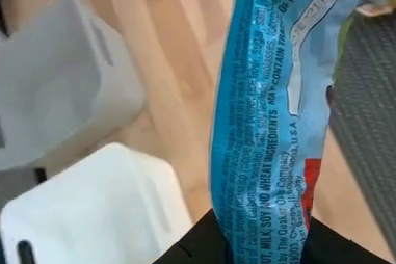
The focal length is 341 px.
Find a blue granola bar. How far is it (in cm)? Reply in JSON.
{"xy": [272, 121], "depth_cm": 7.3}
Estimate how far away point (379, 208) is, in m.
0.300
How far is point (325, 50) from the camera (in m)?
0.078
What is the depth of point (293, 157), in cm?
7.6
